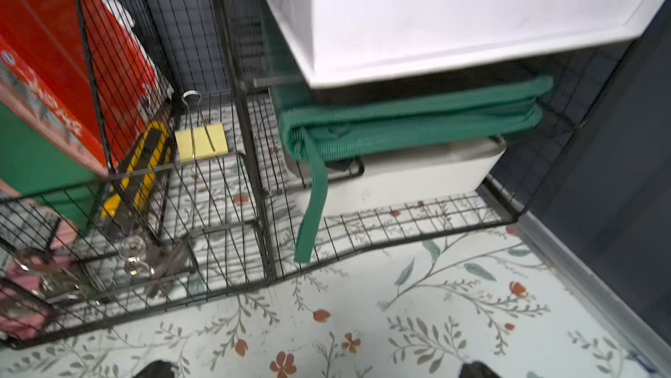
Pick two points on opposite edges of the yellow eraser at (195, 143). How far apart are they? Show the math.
Physical span ≈ 5.1 cm
Edges: (178, 147), (225, 137)
Span in the image = √((225 − 178)² + (147 − 137)²) = 48 px
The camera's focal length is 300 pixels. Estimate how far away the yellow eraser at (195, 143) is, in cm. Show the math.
Depth = focal length × physical span / span in the image = 300 × 5.1 / 48 = 31.9 cm
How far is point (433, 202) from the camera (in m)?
0.28
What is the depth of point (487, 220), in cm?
27.4
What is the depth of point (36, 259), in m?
0.21
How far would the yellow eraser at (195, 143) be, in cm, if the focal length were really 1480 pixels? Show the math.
Depth = focal length × physical span / span in the image = 1480 × 5.1 / 48 = 157.2 cm
